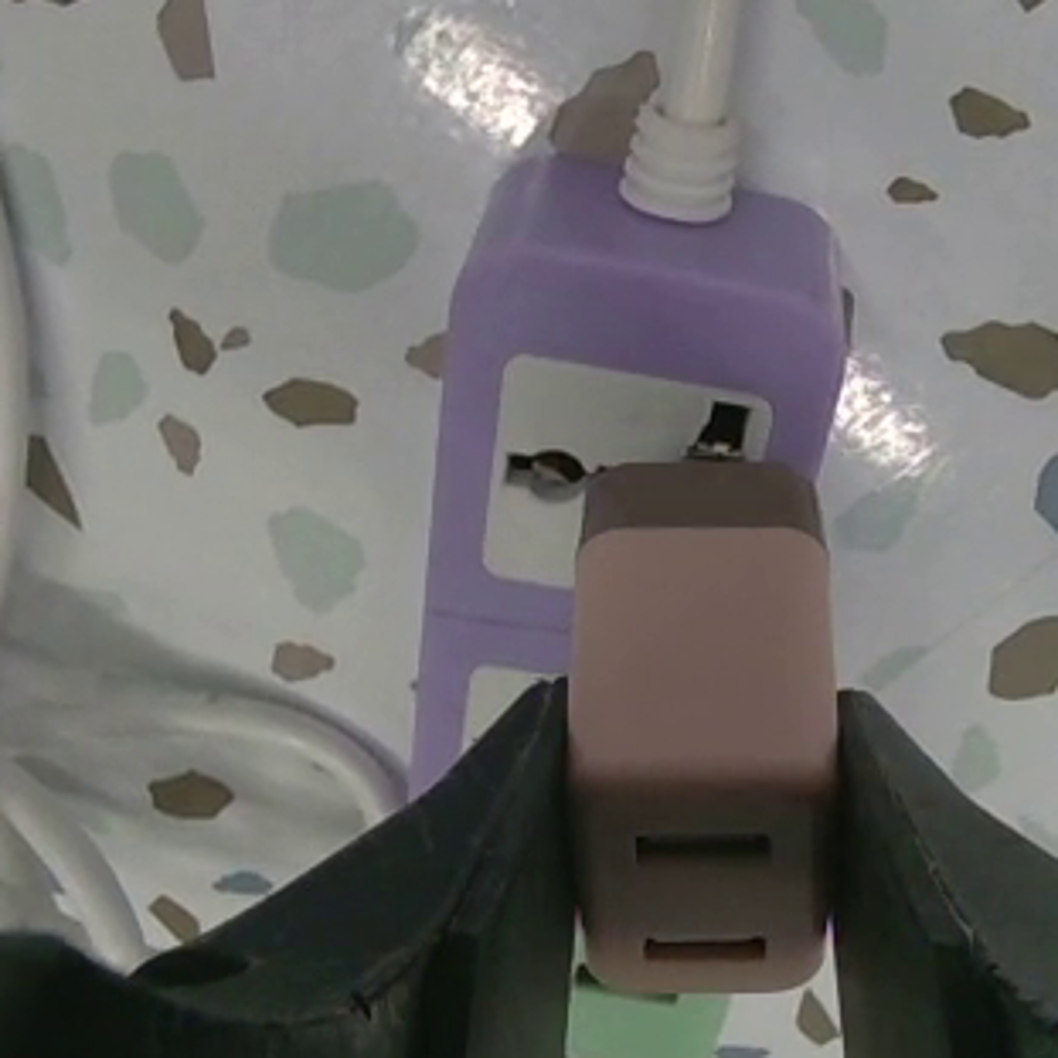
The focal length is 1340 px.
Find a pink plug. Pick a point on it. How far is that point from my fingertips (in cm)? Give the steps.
Where the fingertips would meet: pixel (705, 719), depth ≈ 14.9 cm
Pink plug: pixel (699, 712), depth ≈ 12.8 cm
Forward = object depth - fingertip depth = 12.8 - 14.9 = -2.1 cm
Right of the fingertips ≈ 0.0 cm
Down from the fingertips ≈ -0.3 cm
Straight-line distance = √(forward² + right² + down²) = √((-2.1)² + 0.0² + (-0.3)²) = 2.1 cm
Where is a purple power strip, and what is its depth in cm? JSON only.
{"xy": [641, 318], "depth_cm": 15.8}
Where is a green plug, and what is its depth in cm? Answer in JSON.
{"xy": [641, 1032], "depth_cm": 16.3}
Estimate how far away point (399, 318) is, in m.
0.19
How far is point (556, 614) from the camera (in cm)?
18.2
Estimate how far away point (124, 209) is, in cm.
18.5
